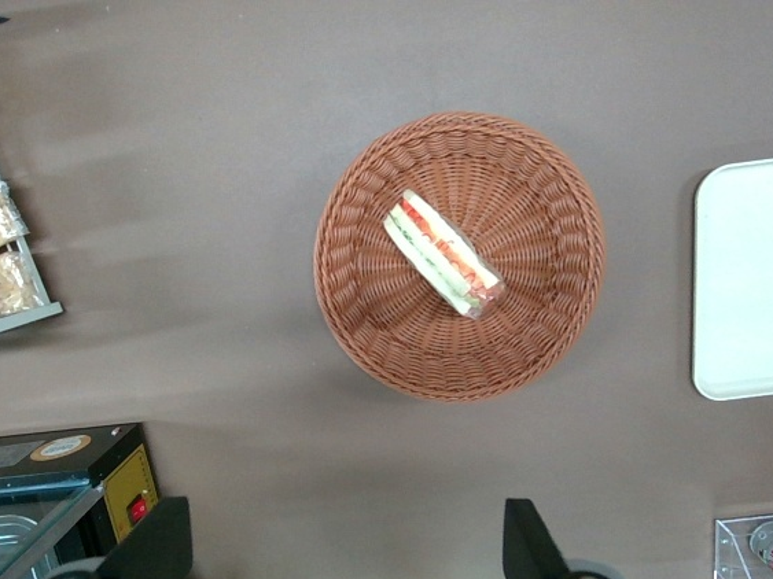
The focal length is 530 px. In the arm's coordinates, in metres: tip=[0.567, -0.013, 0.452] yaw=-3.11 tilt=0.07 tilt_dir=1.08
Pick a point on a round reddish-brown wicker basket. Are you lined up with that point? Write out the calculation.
Round reddish-brown wicker basket: at (361, 331)
Where the gripper would land: (391, 294)
Error right in the picture ≈ -0.032 m
Error up in the picture ≈ -0.037 m
Picture right, in the arm's axes = (cos(yaw), sin(yaw)) = (cos(-3.11), sin(-3.11)) = (-1.000, -0.032)
Picture up, in the arm's axes = (-sin(yaw), cos(yaw)) = (0.032, -1.000)
Move = error right · picture right + error up · picture up = -0.032 · (-1.000, -0.032) + (-0.037) · (0.032, -1.000) = (0.031, 0.038) m
Goal = tip + move = (0.567, -0.013) + (0.031, 0.038) = (0.598, 0.025) m
Length of the move = √(0.031² + 0.038²) = 0.049 m
Lined up (within 0.02 m)? 0.049 ≥ 0.02, so no
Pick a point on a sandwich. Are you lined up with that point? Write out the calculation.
Sandwich: at (442, 253)
Where the gripper would land: (391, 294)
Error right in the picture ≈ 0.051 m
Error up in the picture ≈ 0.050 m
Picture right, in the arm's axes = (cos(yaw), sin(yaw)) = (cos(-3.11), sin(-3.11)) = (-1.000, -0.032)
Picture up, in the arm's axes = (-sin(yaw), cos(yaw)) = (0.032, -1.000)
Move = error right · picture right + error up · picture up = 0.051 · (-1.000, -0.032) + 0.050 · (0.032, -1.000) = (-0.049, -0.052) m
Goal = tip + move = (0.567, -0.013) + (-0.049, -0.052) = (0.518, -0.065) m
Length of the move = √((-0.049)² + (-0.052)²) = 0.071 m
Lined up (within 0.02 m)? 0.071 ≥ 0.02, so no
